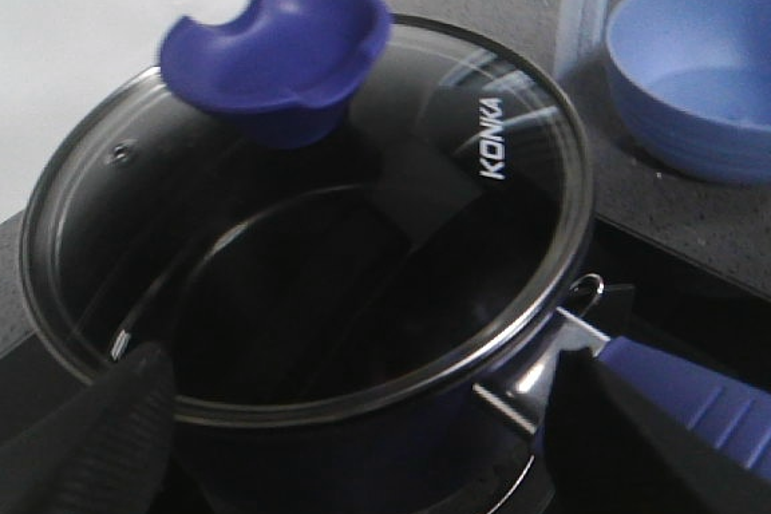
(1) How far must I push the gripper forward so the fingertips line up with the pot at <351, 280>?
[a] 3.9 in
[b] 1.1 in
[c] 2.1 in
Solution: [c]
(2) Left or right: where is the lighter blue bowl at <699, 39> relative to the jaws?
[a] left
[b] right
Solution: [b]
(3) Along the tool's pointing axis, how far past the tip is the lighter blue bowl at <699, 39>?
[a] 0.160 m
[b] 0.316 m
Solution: [b]
